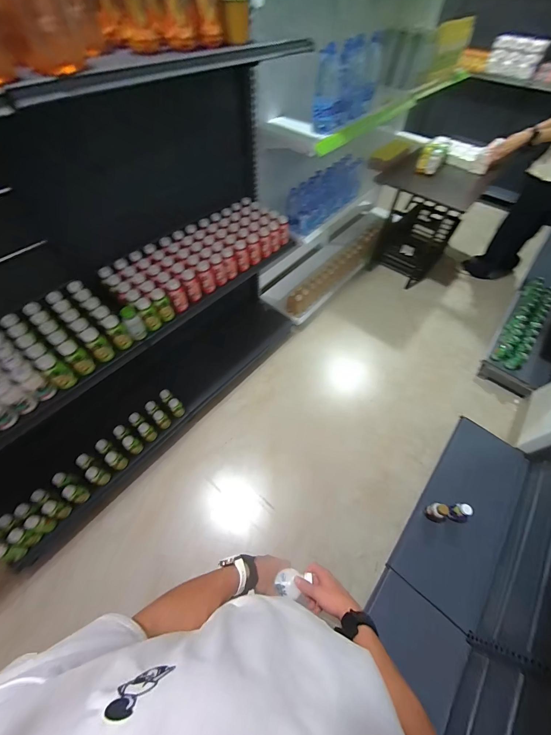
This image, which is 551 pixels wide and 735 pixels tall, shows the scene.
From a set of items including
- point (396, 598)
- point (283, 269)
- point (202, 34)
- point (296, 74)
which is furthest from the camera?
point (283, 269)

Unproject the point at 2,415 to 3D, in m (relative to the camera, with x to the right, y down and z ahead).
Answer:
(-0.775, 0.137, 0.802)

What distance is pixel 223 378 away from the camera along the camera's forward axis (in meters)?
1.682

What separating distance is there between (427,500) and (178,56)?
1834 millimetres

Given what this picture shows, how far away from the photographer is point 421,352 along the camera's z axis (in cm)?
181.7

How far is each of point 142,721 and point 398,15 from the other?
262.8cm

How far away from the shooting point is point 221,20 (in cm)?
70.8

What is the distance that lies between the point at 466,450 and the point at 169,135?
1.948 metres

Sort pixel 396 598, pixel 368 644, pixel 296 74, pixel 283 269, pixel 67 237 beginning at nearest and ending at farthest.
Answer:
pixel 368 644 → pixel 67 237 → pixel 396 598 → pixel 296 74 → pixel 283 269

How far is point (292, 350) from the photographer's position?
6.157 feet

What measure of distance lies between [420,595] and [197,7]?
2024 mm

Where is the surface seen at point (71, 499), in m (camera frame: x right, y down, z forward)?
(-0.853, 0.556, 1.177)

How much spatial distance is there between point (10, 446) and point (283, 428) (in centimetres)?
125.4

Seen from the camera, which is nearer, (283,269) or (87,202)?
(87,202)

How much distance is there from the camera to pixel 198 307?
1180 mm

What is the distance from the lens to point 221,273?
3.877 ft

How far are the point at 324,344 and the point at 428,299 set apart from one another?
87.2cm

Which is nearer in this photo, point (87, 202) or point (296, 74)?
point (87, 202)

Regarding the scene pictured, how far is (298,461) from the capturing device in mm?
1597

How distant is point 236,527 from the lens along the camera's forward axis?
1406mm

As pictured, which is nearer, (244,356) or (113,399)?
(113,399)

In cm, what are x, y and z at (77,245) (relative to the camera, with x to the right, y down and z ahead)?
(-68.4, -42.1, 97.4)

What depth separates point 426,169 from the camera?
1873 millimetres
